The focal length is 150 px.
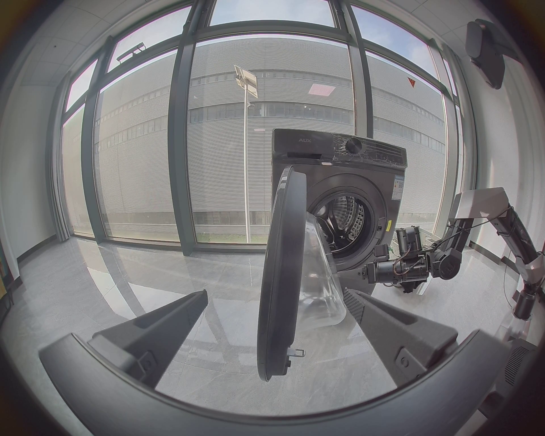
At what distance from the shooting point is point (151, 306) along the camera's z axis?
0.612 m

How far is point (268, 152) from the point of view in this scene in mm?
1055

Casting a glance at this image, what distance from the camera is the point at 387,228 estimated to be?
1.844 feet

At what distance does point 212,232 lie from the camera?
126.2 centimetres

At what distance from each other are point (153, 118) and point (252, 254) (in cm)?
150.4

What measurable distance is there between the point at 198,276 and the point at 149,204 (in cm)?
88.0

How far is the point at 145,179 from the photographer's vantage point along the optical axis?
3.537 feet

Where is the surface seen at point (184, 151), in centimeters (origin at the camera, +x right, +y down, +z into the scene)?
(-70.6, -53.8, 102.2)

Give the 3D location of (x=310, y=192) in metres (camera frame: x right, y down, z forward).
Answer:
(0.137, -0.092, 0.512)

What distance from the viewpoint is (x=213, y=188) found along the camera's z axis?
1.142 m

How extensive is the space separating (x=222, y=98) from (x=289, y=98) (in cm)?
52.0

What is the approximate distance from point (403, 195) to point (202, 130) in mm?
1963

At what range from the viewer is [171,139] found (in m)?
0.874

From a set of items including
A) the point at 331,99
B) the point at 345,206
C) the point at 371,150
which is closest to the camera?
the point at 371,150

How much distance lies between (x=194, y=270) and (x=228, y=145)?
988 mm

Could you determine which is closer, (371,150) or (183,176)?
(371,150)

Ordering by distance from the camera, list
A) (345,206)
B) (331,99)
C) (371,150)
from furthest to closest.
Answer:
(331,99) → (345,206) → (371,150)

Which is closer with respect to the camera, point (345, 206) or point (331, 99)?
point (345, 206)

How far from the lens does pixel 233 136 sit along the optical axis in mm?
1021

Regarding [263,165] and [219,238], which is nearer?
[263,165]

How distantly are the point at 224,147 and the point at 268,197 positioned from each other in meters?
0.526

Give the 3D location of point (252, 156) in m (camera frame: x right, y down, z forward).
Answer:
(-0.153, -0.472, 1.071)

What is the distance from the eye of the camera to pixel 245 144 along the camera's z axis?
40.83 inches
